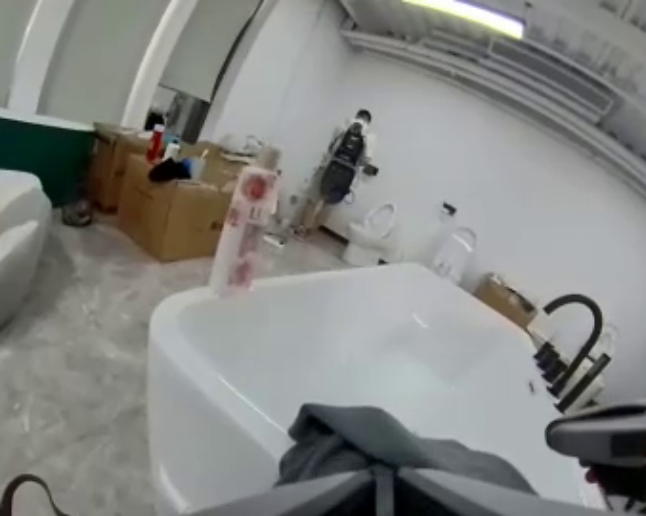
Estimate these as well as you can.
Q: The point at (562, 215) — depth in metres?
A: About 2.6 m.
Q: Tell me the distance from the viewpoint to the point at (553, 159). Give it in metres.
A: Somewhere near 2.6 m.
Q: is the point at (318, 96) nearer to camera compared to the point at (371, 276)
Reply YES or NO.
A: NO
Q: Length of the straight line joining the point at (562, 215) and the point at (331, 297) in metres?
A: Best guess: 3.3 m.
Q: Quick check: how far is the point at (371, 276) from the point at (541, 274) in metres?
A: Close to 2.9 m.
Q: Find the depth of the point at (513, 266). Give it in metres.
A: 2.9 m from the camera.
Q: The point at (331, 297) is how far from the camera in metres?
A: Around 0.7 m.
